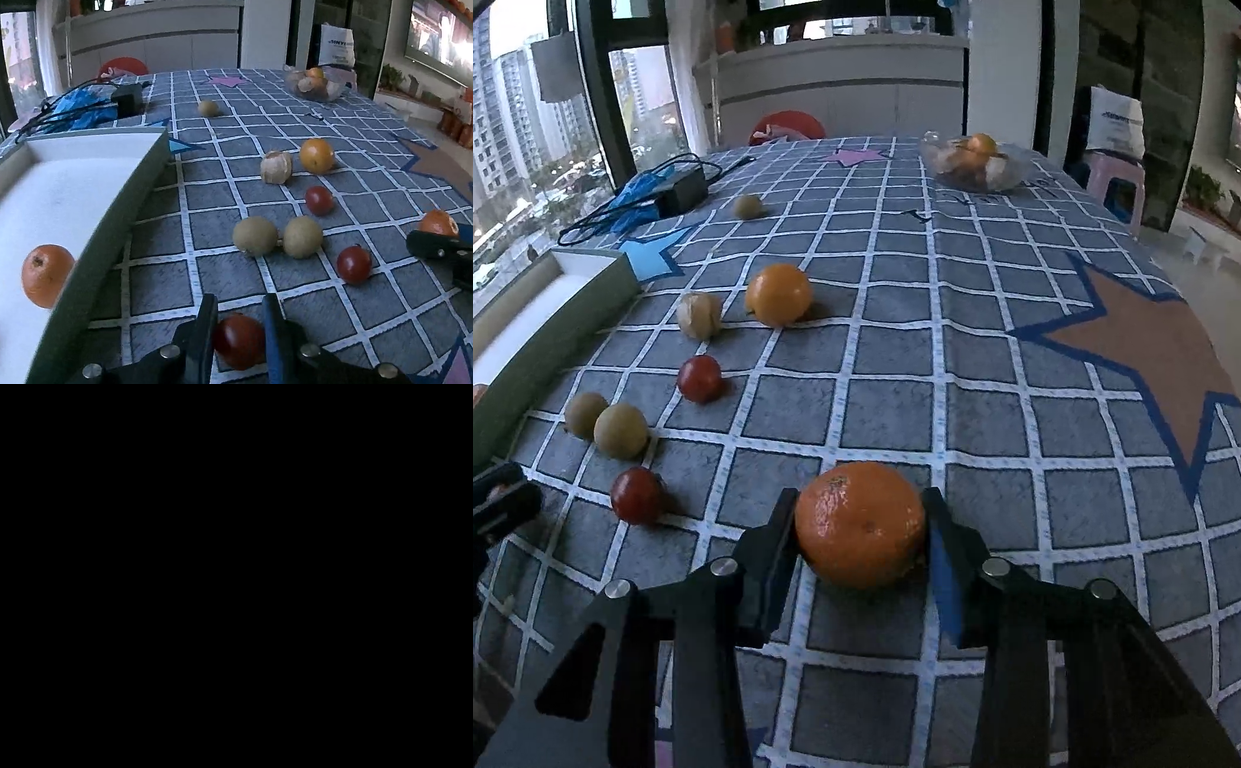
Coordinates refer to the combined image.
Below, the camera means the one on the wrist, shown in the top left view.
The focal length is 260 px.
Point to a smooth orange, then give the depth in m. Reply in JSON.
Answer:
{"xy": [316, 156], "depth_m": 0.227}

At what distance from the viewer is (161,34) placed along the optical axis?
1311mm

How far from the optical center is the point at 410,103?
7.366 ft

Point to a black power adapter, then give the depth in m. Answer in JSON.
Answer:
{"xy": [127, 98], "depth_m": 0.343}

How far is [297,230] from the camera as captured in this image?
15.3 centimetres

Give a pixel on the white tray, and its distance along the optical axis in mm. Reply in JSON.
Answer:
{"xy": [34, 186], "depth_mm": 215}

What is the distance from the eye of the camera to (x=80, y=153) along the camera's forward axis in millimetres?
253

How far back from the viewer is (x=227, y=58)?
151.3cm

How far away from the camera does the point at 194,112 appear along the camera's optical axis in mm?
361

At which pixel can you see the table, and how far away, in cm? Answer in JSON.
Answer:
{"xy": [329, 320], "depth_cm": 12.3}

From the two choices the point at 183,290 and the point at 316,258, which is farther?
the point at 316,258

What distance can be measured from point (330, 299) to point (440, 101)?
352.8 cm

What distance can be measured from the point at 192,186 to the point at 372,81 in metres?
2.470

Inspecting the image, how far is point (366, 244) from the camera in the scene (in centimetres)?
17.0

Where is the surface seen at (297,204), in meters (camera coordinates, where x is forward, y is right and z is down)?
(0.203, 0.048, 0.009)

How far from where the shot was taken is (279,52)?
1458 millimetres

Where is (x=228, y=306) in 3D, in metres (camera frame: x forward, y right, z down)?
(0.130, -0.004, 0.061)

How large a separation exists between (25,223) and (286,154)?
0.237 metres

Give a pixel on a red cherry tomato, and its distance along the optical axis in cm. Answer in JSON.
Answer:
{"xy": [239, 341], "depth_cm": 9.3}

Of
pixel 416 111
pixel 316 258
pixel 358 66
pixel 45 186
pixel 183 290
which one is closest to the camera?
pixel 183 290

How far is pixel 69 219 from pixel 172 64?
152.2cm

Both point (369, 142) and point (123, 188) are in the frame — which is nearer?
point (123, 188)
